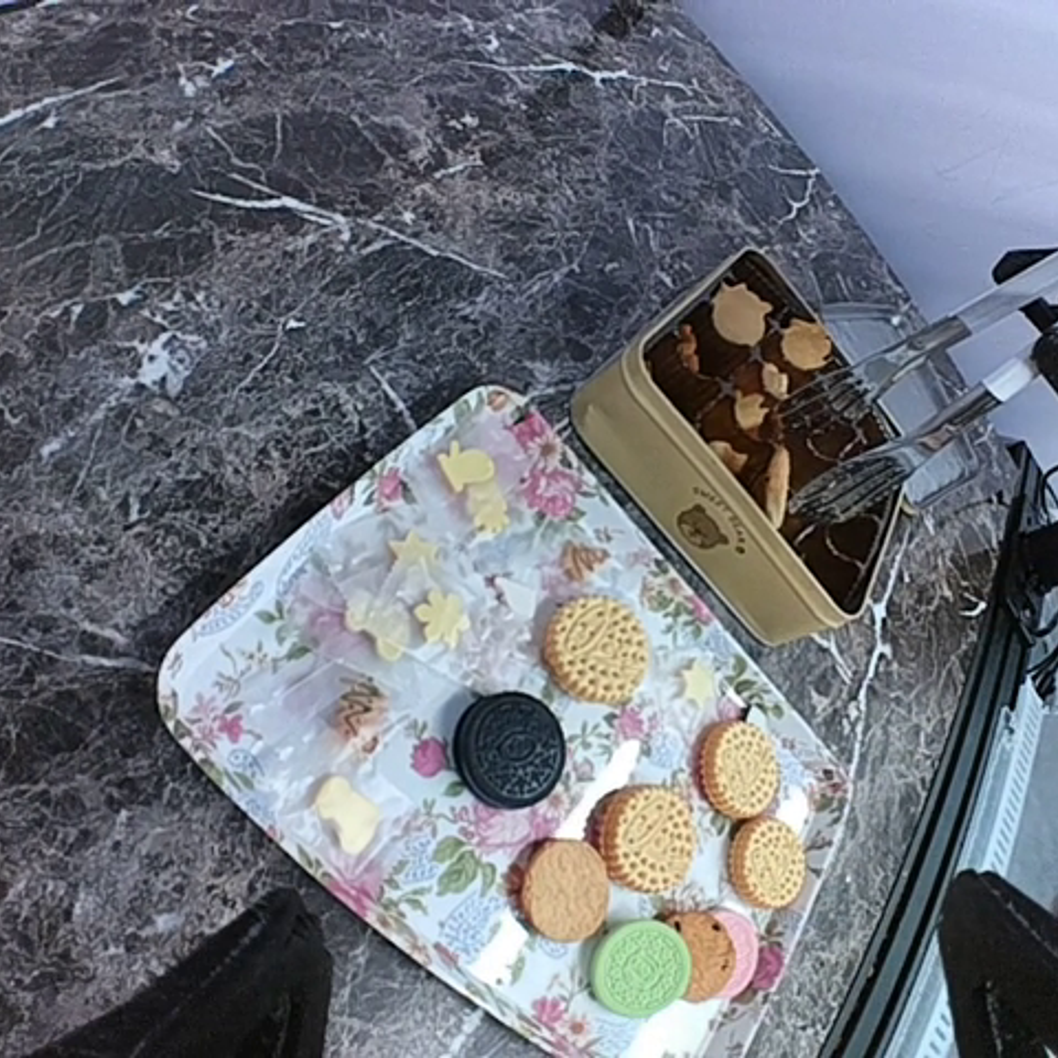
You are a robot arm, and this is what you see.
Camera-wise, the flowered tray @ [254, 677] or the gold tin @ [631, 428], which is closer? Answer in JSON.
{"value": "flowered tray"}
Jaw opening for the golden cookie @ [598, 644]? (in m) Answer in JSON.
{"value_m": 0.048}
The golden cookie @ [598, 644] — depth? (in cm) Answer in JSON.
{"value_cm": 32.1}
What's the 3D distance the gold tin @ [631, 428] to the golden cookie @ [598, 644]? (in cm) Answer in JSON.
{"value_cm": 10.7}
